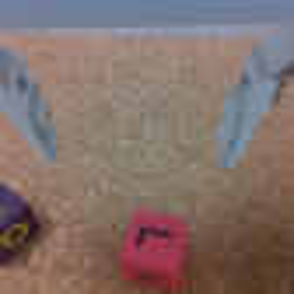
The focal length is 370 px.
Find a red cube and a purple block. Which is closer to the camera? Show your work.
Red cube: at (152, 253), depth ≈ 21.2 cm
Purple block: at (19, 225), depth ≈ 23.8 cm
Comparison: 21.2 < 23.8
Answer: red cube
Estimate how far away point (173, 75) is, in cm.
35.6
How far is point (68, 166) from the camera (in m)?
0.294
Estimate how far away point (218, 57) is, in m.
0.370
